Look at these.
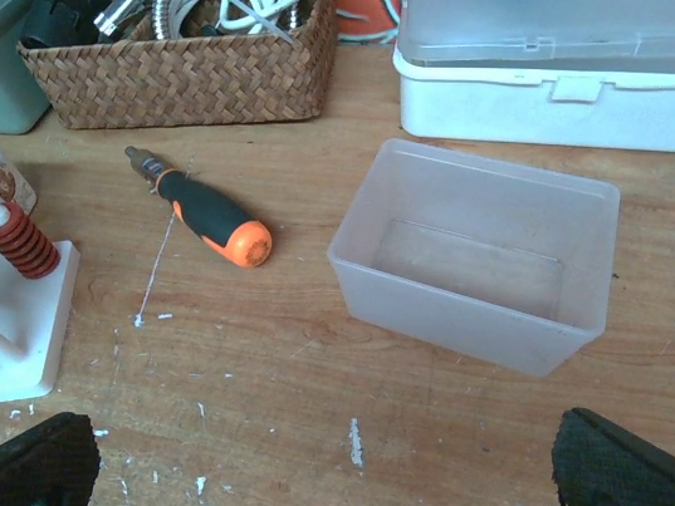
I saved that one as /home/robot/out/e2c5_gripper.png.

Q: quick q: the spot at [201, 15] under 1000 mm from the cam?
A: yes
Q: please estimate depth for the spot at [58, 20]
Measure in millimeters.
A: around 405 mm
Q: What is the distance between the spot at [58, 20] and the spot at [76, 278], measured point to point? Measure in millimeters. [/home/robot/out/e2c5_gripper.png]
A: around 223 mm
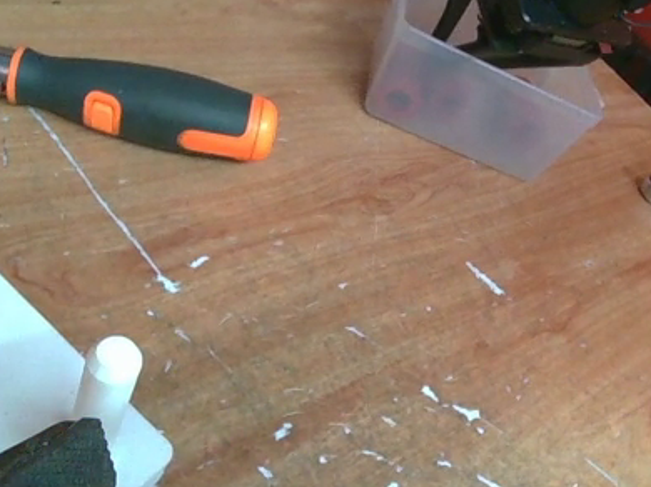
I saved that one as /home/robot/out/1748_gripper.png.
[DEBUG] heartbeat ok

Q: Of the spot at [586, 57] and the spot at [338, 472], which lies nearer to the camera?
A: the spot at [338, 472]
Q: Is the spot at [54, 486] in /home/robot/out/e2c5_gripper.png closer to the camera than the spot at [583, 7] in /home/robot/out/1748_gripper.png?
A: yes
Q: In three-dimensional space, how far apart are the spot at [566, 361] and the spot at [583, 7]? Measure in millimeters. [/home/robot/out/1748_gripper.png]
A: around 192 mm
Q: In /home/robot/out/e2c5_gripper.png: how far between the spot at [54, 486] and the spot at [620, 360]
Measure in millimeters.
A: around 313 mm
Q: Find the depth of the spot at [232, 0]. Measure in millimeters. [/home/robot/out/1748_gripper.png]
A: around 449 mm
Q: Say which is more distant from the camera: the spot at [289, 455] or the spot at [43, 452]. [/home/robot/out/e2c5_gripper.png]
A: the spot at [289, 455]
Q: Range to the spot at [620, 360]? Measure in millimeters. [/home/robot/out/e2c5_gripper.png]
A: around 300 mm
